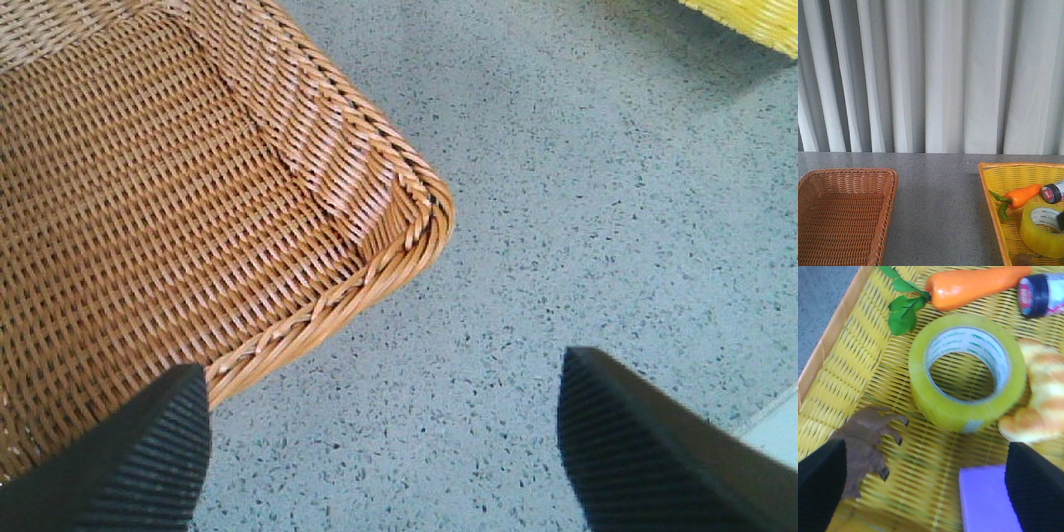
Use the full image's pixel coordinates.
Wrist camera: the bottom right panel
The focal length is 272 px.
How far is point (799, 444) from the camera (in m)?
0.22
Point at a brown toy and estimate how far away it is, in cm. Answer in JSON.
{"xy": [866, 444], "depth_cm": 24.2}
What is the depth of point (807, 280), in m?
0.37
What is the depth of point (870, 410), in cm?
26.4
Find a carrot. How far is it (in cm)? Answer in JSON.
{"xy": [971, 285], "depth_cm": 31.0}
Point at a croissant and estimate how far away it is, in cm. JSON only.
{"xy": [1046, 396], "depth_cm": 26.2}
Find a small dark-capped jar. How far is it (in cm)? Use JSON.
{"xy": [1059, 291], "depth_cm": 29.8}
